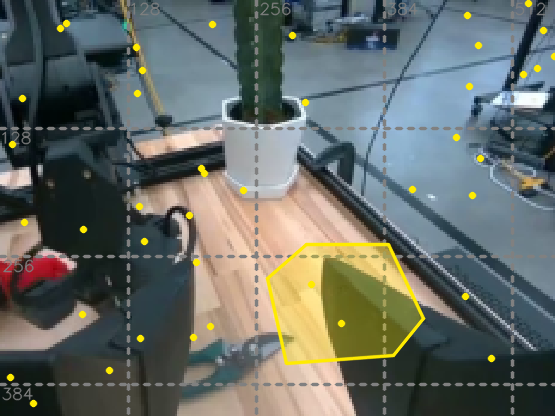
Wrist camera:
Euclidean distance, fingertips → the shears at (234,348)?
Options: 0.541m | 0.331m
0.331m
